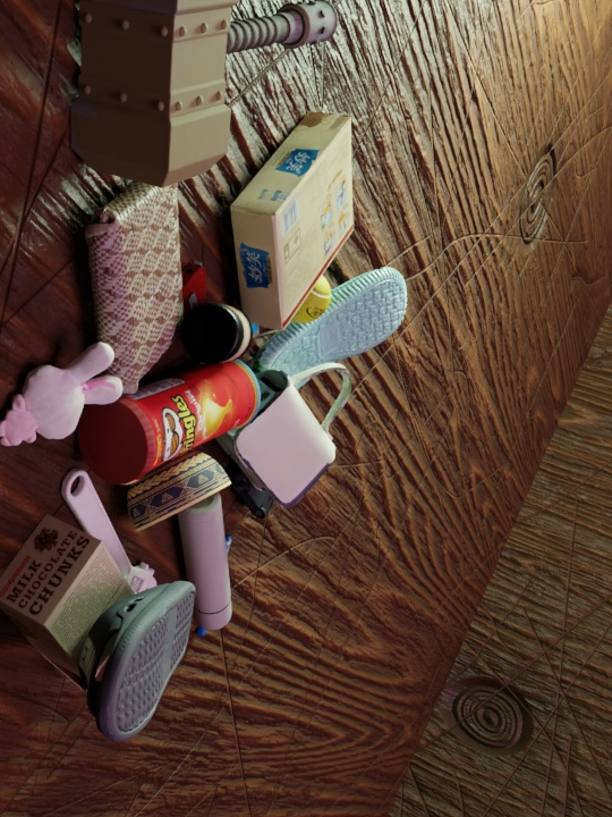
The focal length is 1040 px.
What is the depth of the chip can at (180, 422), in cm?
105.7
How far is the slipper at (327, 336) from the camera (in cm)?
132.1
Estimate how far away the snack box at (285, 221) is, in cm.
115.0
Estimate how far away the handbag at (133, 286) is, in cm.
95.7
